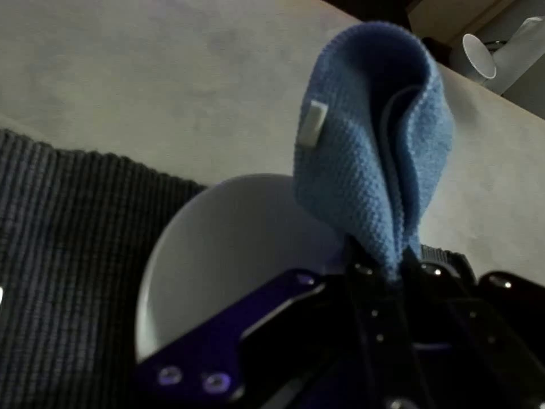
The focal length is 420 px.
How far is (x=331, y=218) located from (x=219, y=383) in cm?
7.0

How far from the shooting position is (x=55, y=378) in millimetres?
130

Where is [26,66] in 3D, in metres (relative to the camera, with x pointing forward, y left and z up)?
(0.171, 0.096, 0.054)

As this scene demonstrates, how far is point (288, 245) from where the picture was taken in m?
0.181

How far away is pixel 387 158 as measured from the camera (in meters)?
0.134

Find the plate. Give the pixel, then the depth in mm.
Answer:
(234, 244), 170 mm

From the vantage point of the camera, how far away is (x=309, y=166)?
14.1 centimetres

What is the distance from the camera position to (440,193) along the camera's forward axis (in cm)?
29.1

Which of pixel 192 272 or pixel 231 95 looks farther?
pixel 231 95

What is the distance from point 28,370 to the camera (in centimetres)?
12.8

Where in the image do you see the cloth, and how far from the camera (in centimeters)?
[356,170], 13.0 centimeters

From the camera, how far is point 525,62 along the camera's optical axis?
1.305 metres

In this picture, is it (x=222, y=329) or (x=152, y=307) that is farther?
(x=152, y=307)

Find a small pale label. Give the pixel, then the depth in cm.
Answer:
[311,123], 13.4 cm

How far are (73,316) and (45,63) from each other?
0.103 meters

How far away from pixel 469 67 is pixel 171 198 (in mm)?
1330

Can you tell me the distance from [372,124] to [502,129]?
335 mm

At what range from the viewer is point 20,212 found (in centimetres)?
14.6

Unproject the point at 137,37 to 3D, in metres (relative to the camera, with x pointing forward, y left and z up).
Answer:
(0.205, 0.064, 0.080)
